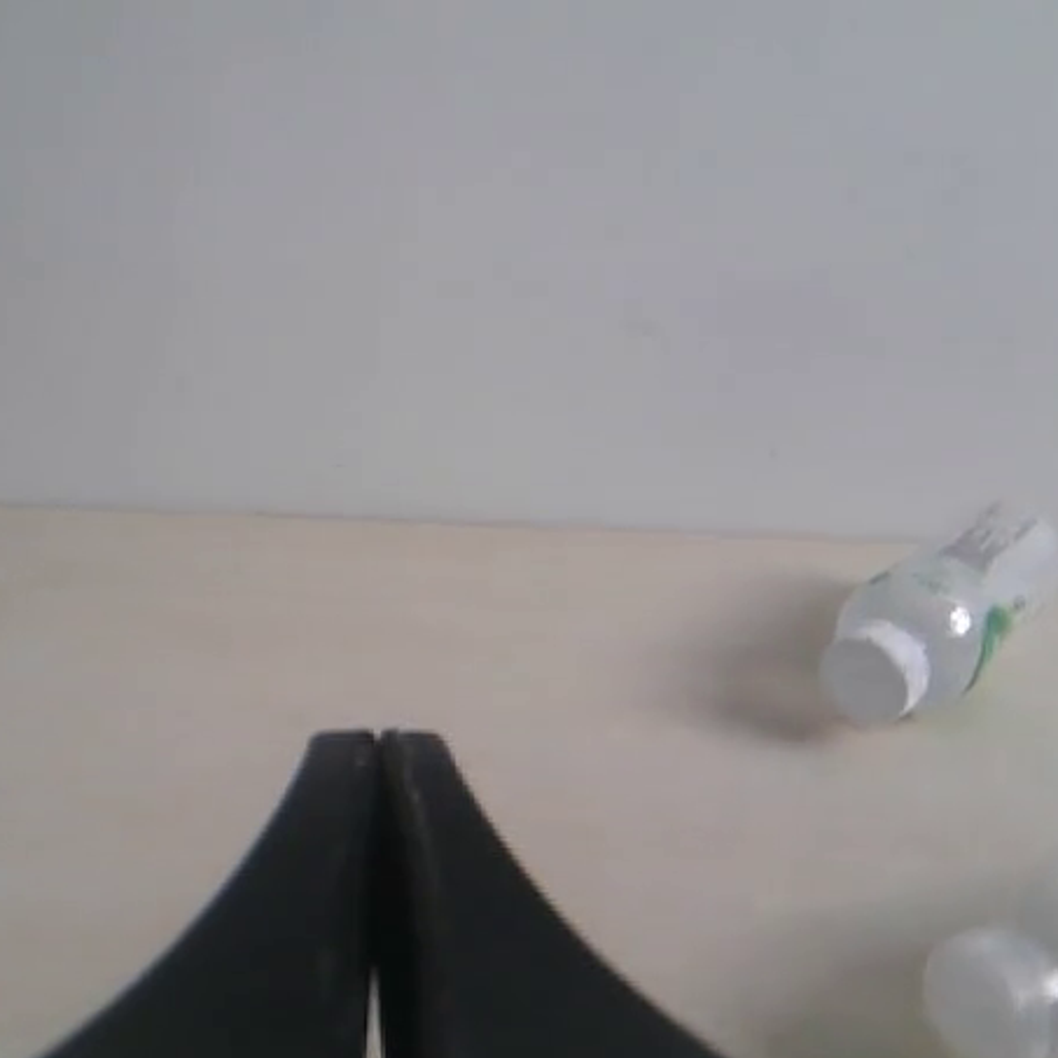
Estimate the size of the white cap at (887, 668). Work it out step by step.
True span ≈ 4.3 cm
Edge pixels: (830, 695), (925, 651)
Span in pixels = √((925 − 830)² + (695 − 651)²) = 105 px
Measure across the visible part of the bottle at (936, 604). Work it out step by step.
True span ≈ 5.8 cm
Edge pixels: (908, 559), (979, 674)
Span in pixels = √((979 − 908)² + (674 − 559)²) = 135 px
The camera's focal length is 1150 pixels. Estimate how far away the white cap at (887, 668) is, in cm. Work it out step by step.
Depth = focal length × true span ÷ span in pixels = 1150 × 4.3 ÷ 105 = 47.1 cm
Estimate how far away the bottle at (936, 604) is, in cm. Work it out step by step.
Depth = focal length × true span ÷ span in pixels = 1150 × 5.8 ÷ 135 = 49.4 cm
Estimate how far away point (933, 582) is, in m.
0.521
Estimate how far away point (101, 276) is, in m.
0.649
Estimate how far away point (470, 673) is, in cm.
55.3
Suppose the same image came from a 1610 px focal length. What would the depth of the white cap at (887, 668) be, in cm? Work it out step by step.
Depth = focal length × true span ÷ span in pixels = 1610 × 4.3 ÷ 105 = 65.9 cm
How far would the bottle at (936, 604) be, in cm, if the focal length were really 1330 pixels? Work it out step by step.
Depth = focal length × true span ÷ span in pixels = 1330 × 5.8 ÷ 135 = 57.1 cm
